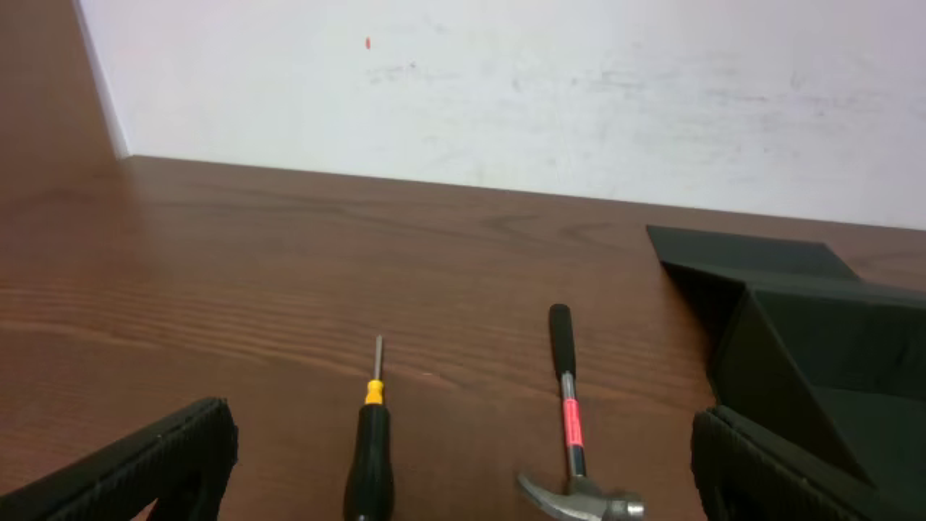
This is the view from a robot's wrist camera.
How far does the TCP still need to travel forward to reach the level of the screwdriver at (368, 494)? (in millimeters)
Approx. 91 millimeters
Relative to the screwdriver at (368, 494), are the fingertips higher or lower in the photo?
Higher
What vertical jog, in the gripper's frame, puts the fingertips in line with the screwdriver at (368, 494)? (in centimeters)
Down: 13.9 centimeters
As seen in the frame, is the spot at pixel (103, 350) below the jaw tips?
No
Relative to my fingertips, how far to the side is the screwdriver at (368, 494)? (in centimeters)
Left: 4.9 centimeters
